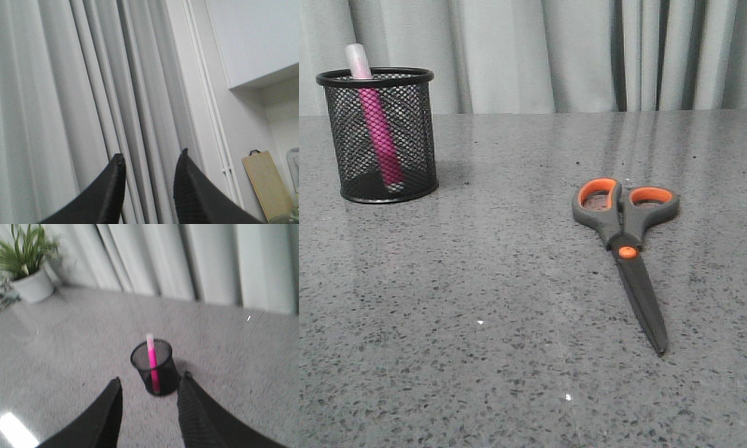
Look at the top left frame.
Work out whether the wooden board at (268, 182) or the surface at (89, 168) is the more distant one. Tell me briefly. Farther: the wooden board at (268, 182)
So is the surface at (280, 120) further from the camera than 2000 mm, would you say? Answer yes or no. No.
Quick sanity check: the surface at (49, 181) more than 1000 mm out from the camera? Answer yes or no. No.
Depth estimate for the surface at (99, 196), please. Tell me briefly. Roughly 76 mm.
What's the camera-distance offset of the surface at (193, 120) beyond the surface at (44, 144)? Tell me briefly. Close to 370 mm.
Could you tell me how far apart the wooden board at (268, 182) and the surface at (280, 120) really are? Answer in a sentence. It comes to 364 mm.
